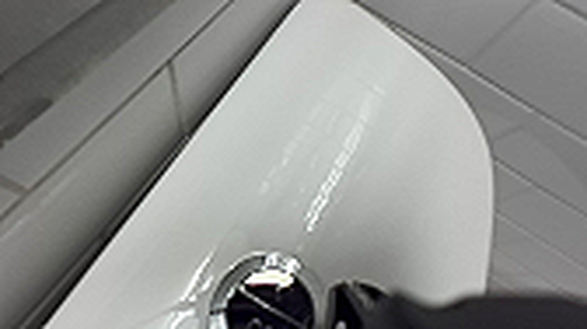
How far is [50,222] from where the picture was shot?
0.490ft

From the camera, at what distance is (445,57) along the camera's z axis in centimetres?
29.5

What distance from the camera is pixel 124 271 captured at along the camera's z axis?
165 mm

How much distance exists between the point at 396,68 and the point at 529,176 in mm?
228

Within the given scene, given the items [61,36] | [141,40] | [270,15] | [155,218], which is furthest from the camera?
[270,15]

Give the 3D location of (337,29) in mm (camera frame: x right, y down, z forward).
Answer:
(37, -110, 240)

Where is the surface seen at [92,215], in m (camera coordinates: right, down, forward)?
(-0.114, 0.024, 0.181)

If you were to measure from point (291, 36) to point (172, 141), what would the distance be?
11.8 centimetres

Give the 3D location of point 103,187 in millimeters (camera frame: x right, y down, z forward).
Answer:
(-104, 8, 174)

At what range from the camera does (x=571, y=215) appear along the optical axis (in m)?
0.35

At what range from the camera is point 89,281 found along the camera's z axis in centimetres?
16.3

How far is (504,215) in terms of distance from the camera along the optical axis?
0.41m

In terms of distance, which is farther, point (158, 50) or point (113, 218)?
point (113, 218)

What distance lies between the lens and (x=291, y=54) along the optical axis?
0.23 meters

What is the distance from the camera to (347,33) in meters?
0.24

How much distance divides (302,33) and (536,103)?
220 millimetres

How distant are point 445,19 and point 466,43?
29 mm

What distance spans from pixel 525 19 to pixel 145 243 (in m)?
0.31

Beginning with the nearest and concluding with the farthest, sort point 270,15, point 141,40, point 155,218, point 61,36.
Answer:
1. point 61,36
2. point 141,40
3. point 155,218
4. point 270,15

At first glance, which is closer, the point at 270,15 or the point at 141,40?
the point at 141,40

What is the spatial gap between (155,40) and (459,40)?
0.846ft

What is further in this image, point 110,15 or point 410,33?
point 410,33

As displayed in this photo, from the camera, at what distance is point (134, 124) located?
0.541 feet
